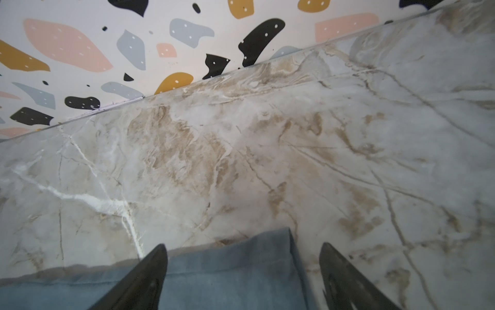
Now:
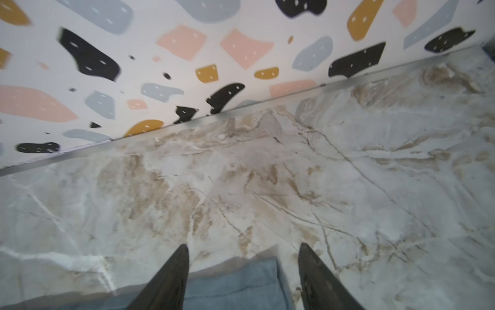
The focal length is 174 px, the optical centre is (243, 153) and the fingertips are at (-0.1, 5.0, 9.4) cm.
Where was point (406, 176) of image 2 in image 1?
out of view
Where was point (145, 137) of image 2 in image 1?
[174, 90]
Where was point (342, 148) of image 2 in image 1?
[420, 90]
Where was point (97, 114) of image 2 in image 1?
[129, 63]
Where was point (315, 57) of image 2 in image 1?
out of view
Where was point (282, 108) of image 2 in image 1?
[331, 47]
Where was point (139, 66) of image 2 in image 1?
out of view
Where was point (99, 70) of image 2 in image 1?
[128, 0]
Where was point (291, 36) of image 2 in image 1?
out of view
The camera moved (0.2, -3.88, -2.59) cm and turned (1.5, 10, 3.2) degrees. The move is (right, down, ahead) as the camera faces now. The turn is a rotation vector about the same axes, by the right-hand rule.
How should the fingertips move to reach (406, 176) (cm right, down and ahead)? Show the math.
Match in image 1: out of view, so can't triangulate
Depth ≈ 14.9 cm
Right of the camera = (x − centre x) × depth ÷ focal length = (406 − 243) × 14.9 ÷ 174 = 14.0 cm
Down from the camera = (y − centre y) × depth ÷ focal length = (176 − 153) × 14.9 ÷ 174 = 2.0 cm
Offset = (right, down, depth) − fingertips = (14.0, 2.0, 14.9) − (-0.1, 5.0, 9.4) = (14.1, -3.0, 5.5) cm
Is that point where the fingertips would close? no
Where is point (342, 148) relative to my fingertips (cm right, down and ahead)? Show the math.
Match in image 1: (420, 90)
Lens distortion: small
With the camera's turn undone = (420, 90) rotated by (-1.5, -10, -3.2) degrees = (363, 96)
Shift in y = 96 − 148 = -52 px
Pixels from centre = 96 − 153 = -57 px
Depth = (focal length × move down − pixels from centre × move ahead) ÷ shift = (174 × (-3.88) − (-57) × (-2.59)) ÷ (-52) = (-675.12 − 147.63) ÷ (-52) = -822.75 ÷ (-52) = 15.8 cm
Right of the camera = (x − centre x) × depth ÷ focal length = (342 − 243) × 15.8 ÷ 174 = 9.0 cm
Down from the camera = (y − centre y) × depth ÷ focal length = (148 − 153) × 15.8 ÷ 174 = -0.5 cm
Offset = (right, down, depth) − fingertips = (9.0, -0.5, 15.8) − (-0.1, 5.0, 9.4) = (9.1, -5.5, 6.4) cm
Is that point where the fingertips would close? no
